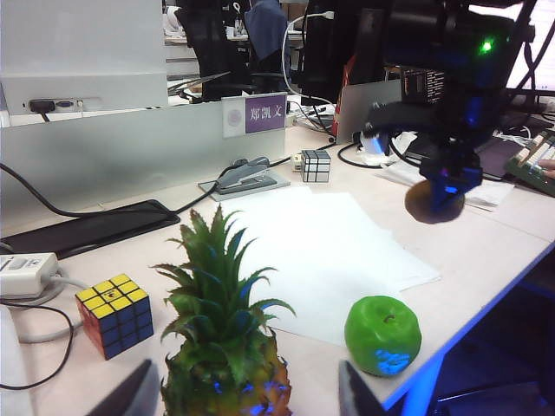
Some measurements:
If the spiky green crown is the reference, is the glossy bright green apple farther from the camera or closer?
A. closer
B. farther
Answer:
B. farther
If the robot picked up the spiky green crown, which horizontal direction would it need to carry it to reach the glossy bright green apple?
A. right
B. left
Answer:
A. right
